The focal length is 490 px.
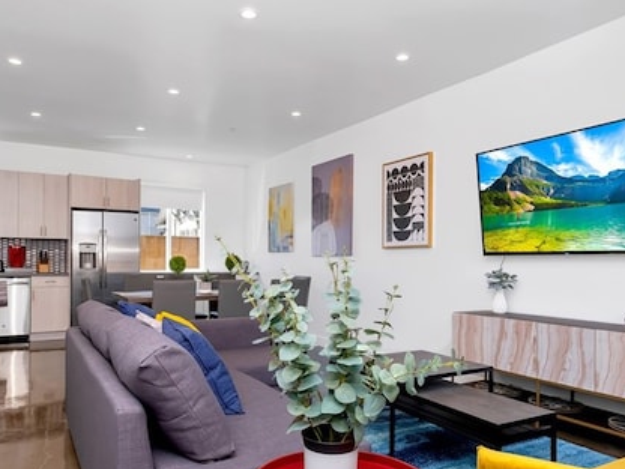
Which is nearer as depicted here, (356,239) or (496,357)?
(496,357)

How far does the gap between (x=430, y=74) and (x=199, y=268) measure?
5005mm

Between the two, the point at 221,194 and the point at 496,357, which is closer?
the point at 496,357

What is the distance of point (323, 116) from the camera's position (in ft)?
18.0

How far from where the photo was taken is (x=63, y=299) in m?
6.57

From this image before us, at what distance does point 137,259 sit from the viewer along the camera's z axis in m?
7.05

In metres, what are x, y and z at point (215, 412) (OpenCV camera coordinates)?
(-0.33, 0.60, 1.62)

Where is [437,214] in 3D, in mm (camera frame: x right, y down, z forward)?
(1151, -178, 4568)

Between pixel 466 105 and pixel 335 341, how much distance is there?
3714 mm

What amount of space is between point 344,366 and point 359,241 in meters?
4.47

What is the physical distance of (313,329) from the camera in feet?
20.3

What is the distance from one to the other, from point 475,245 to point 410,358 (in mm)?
3220

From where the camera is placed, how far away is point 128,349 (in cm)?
169

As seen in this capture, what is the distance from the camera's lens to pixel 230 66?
162 inches

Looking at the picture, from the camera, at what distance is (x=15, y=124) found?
584cm

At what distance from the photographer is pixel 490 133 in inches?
162

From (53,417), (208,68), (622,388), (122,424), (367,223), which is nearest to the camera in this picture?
(122,424)

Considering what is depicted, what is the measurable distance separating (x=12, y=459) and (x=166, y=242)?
5260 millimetres

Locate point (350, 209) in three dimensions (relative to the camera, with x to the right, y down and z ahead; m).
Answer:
(0.44, -0.27, 5.71)

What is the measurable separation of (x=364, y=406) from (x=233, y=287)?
4.25 metres

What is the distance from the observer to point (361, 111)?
5301mm

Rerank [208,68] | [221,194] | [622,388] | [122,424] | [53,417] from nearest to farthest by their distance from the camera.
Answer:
[122,424]
[622,388]
[53,417]
[208,68]
[221,194]

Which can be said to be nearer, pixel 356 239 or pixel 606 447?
pixel 606 447
